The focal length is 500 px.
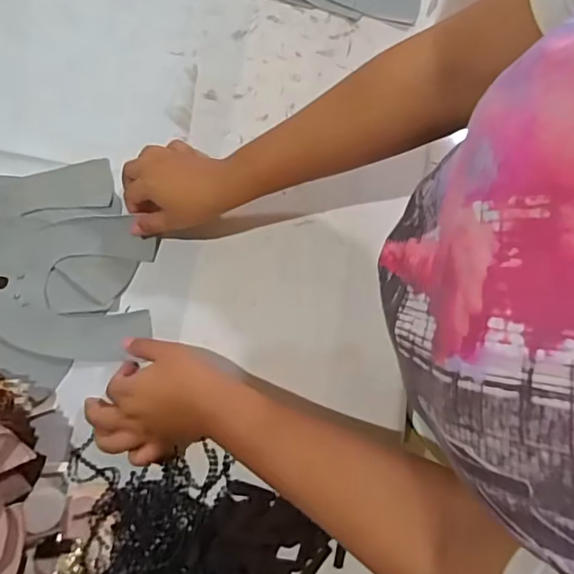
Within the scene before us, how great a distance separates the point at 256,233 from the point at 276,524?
0.872ft

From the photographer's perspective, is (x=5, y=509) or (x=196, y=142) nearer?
(x=5, y=509)

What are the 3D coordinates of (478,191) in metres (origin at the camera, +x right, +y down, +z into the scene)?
(0.091, -0.045, 0.229)

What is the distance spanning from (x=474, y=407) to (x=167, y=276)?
0.369m

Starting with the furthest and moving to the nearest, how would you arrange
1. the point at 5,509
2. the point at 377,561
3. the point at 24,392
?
1. the point at 24,392
2. the point at 5,509
3. the point at 377,561

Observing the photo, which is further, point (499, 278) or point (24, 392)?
point (24, 392)

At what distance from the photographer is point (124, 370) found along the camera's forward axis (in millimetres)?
494

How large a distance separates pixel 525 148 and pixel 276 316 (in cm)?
33.1

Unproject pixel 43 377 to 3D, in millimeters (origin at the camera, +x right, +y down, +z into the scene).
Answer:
(-228, 82, 512)

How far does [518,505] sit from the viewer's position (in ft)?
0.632

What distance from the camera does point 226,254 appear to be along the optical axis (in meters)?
0.516

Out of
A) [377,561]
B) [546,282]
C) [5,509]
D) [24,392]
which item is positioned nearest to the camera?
[546,282]

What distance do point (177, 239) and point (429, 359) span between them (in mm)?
326

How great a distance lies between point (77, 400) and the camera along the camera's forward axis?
0.514 meters

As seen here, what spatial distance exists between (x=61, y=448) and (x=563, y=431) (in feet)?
1.504

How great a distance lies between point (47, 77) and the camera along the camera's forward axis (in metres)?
0.538

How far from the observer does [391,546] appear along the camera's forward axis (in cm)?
33.6

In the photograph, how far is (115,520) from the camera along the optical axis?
48.8 cm

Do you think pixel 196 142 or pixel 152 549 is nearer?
pixel 152 549

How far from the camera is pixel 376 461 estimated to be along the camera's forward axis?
0.365 m

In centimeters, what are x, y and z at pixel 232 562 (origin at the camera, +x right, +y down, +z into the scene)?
(-4.4, 22.8, 46.1)

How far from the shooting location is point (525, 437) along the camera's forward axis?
19.0 cm

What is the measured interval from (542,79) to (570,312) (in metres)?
0.099
